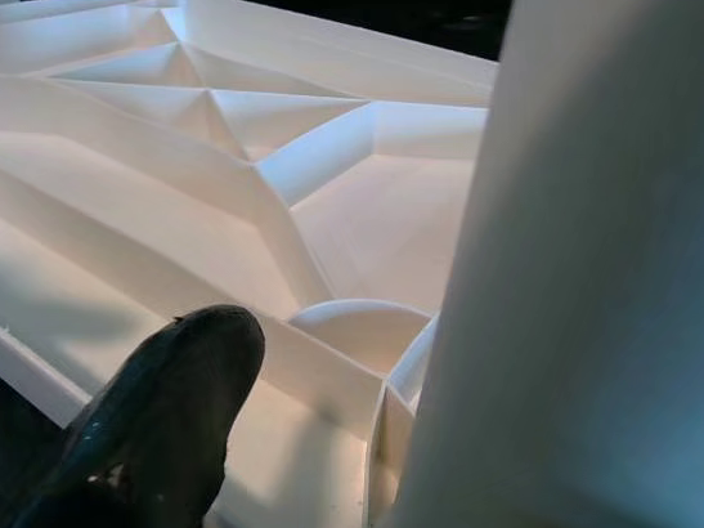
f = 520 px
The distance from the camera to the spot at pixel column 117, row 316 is 18 centimetres.
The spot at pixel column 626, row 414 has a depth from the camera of 6 centimetres.
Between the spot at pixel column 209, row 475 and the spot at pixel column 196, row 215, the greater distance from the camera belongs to the spot at pixel column 196, row 215.
